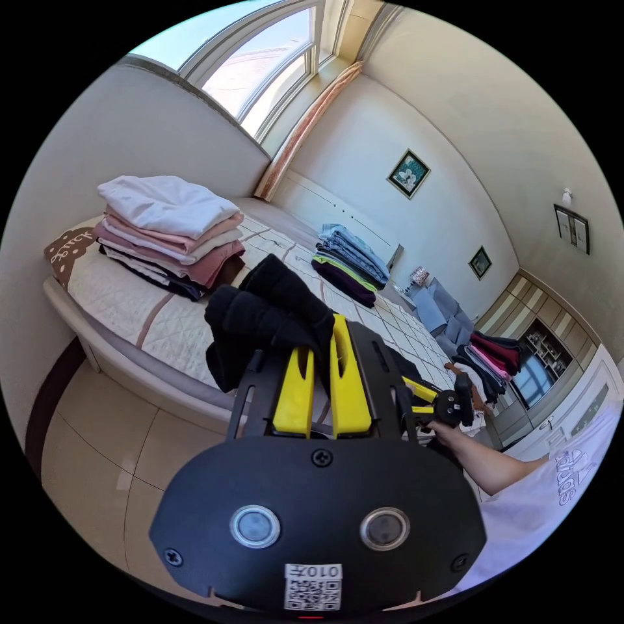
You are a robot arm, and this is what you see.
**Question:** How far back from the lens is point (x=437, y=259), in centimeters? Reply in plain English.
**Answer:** Estimated at 240.2 cm.

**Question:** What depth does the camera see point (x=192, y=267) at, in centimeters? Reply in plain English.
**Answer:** 25.8 cm, roughly.

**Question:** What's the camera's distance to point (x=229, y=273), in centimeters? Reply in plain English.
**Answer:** Maybe 39.0 cm.

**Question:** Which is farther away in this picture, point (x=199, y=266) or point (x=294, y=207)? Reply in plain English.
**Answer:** It's point (x=294, y=207).

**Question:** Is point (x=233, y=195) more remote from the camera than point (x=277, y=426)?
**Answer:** Yes.

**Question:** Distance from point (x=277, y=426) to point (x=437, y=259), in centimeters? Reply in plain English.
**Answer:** Straight line: 320.6 cm.

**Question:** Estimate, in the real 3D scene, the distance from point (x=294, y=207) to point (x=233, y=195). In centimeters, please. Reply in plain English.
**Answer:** Around 89.8 cm.

